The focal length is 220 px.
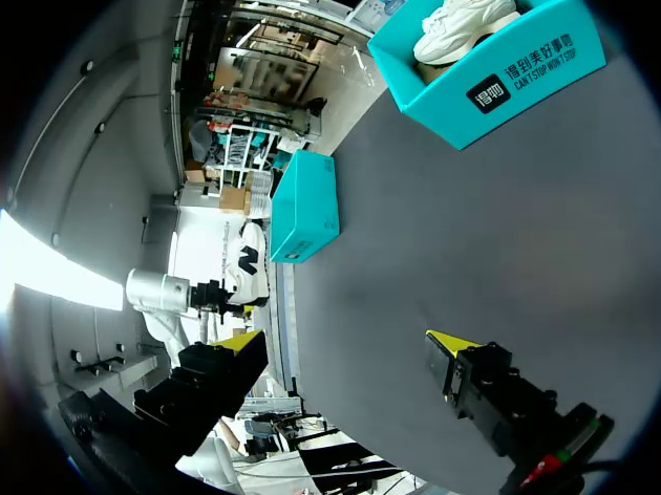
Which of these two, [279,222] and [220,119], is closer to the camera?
[279,222]

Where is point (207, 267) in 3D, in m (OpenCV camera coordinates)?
(-2.709, 0.425, 4.283)

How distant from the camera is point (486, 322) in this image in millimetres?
243

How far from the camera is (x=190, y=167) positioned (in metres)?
3.874

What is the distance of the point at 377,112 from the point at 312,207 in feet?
1.100

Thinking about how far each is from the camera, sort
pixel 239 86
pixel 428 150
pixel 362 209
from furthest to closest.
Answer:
pixel 239 86, pixel 362 209, pixel 428 150

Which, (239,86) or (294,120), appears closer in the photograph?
(294,120)

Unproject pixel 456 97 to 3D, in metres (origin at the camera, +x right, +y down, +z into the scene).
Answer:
(0.156, -0.195, 0.197)

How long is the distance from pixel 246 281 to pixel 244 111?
122.94 inches

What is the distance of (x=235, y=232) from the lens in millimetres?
4692

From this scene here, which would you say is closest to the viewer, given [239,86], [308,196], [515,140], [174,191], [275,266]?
[515,140]

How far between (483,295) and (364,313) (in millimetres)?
308

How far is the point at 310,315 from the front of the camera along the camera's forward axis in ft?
2.735

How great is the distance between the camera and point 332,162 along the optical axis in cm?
73.6

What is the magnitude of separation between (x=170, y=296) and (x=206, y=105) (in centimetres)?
327.5

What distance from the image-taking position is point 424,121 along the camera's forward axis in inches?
9.79

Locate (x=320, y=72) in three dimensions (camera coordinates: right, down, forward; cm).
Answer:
(-28.8, -370.1, 359.4)

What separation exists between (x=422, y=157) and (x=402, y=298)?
0.281m

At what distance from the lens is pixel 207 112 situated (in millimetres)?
2425

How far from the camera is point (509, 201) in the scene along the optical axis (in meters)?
0.225

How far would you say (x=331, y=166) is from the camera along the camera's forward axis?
2.381ft

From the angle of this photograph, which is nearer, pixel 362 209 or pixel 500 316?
pixel 500 316

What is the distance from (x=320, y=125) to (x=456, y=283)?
3468mm
